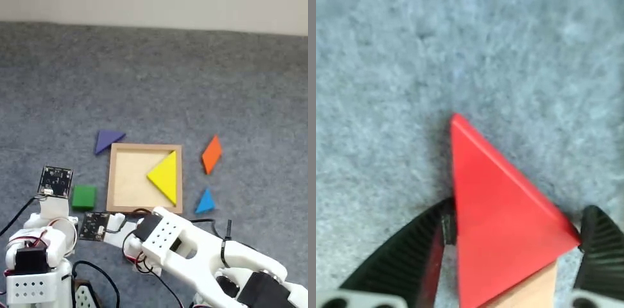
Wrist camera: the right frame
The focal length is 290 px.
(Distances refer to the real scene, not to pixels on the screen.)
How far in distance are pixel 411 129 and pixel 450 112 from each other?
0.02 m

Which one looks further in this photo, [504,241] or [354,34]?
[504,241]

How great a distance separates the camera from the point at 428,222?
4.07 inches

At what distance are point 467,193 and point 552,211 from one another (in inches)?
1.24

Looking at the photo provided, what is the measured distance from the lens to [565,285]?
131mm

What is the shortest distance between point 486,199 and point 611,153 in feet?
0.15

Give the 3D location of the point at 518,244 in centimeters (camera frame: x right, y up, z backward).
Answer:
(1.8, -3.5, -11.1)

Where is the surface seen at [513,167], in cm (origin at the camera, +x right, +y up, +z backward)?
(1.6, -0.5, -10.2)

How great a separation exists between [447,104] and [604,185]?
65 mm

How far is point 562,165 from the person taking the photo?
0.344ft

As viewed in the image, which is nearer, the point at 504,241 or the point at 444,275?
the point at 504,241

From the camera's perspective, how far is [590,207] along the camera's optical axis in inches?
4.28

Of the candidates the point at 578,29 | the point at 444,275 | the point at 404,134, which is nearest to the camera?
the point at 578,29

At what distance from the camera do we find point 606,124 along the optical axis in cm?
9.7

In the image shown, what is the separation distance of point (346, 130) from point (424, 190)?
36 mm

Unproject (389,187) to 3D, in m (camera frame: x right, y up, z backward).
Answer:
(-0.031, -0.013, -0.115)

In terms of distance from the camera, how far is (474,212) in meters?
0.11

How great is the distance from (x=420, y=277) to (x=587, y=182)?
67 millimetres

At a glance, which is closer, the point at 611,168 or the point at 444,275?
the point at 611,168

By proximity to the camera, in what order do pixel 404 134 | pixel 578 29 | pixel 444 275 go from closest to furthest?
pixel 578 29 → pixel 404 134 → pixel 444 275

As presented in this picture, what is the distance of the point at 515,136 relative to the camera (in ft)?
0.33

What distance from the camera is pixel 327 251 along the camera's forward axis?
13.2 centimetres

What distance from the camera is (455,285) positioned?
0.447ft
